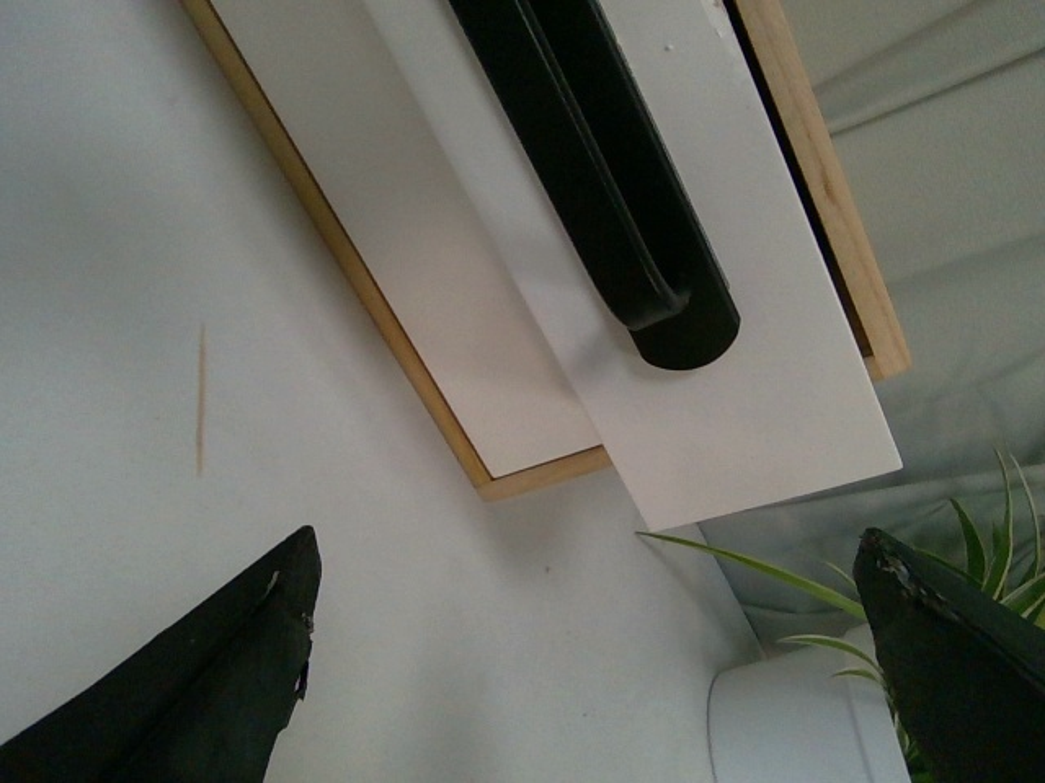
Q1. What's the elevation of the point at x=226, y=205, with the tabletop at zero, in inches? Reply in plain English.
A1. It's 0.0 inches up.

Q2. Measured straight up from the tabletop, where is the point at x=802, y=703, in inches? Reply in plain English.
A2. It's 2.9 inches up.

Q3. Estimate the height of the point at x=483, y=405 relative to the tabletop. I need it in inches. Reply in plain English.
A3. It's 1.3 inches up.

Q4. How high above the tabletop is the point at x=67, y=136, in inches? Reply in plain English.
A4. Its height is 0.0 inches.

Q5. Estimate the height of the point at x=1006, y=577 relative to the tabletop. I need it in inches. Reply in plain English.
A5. Its height is 8.8 inches.

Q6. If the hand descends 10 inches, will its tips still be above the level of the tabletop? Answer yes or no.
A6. No

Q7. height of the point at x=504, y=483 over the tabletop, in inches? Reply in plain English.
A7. Its height is 0.7 inches.

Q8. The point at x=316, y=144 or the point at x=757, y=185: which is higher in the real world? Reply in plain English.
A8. The point at x=757, y=185 is higher.

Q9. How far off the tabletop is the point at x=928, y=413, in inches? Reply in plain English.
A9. It's 8.5 inches up.

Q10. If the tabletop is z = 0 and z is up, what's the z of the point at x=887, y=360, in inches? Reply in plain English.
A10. Its height is 7.9 inches.

